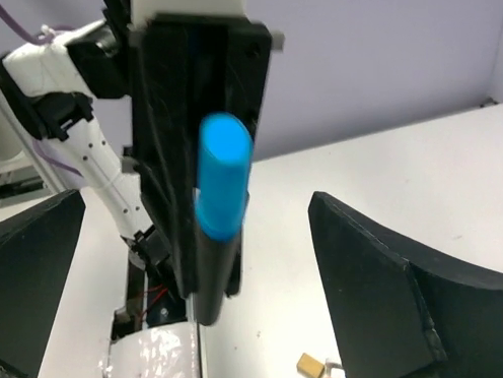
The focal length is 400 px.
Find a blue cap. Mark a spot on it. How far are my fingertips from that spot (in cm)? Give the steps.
Where the fingertips would meet: at (194, 199), depth ~ 14.9 cm
Blue cap: at (224, 138), depth ~ 12.3 cm
Ahead = object depth - fingertip depth = 12.3 - 14.9 = -2.6 cm
Right of the fingertips ~ 1.0 cm
Down from the fingertips ~ -2.2 cm
Total distance = sqrt(ahead**2 + right**2 + down**2) = sqrt((-2.6)**2 + 1.0**2 + (-2.2)**2) = 3.5 cm
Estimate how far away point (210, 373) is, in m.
0.577
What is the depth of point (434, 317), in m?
0.065
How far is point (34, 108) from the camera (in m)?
0.504
